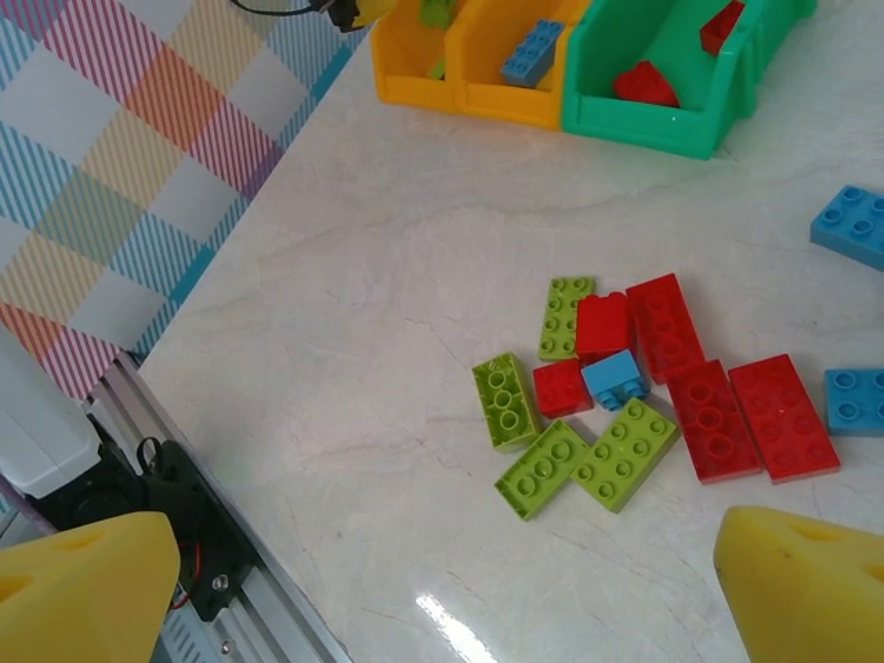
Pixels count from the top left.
Turning the image 90 degrees counterclockwise, in which half would the lime green lego at pixel column 618, row 463 land, bottom or top?
top

As the camera sees it, are both 'the gripper isn't left of the small lime green brick at pixel column 511, row 415' and 'the small lime green brick at pixel column 511, row 415 isn't right of the gripper' true?
no

Scanning the image from left to right, is the blue brick at pixel column 848, row 227 passed before the lime green lego at pixel column 618, row 463?
no

If fog creeps into the image from the top edge, which of the small lime green brick at pixel column 511, row 415 or the blue brick at pixel column 848, row 227 is swallowed first?
the blue brick

If the robot clears objects from right to left in the image, which does it pick first, the blue brick at pixel column 848, row 227 or the small lime green brick at pixel column 511, row 415?
the blue brick

In standard image coordinates, where y grows downward, which of the small lime green brick at pixel column 511, row 415 or the blue brick at pixel column 848, row 227 has the larger y value?
the small lime green brick

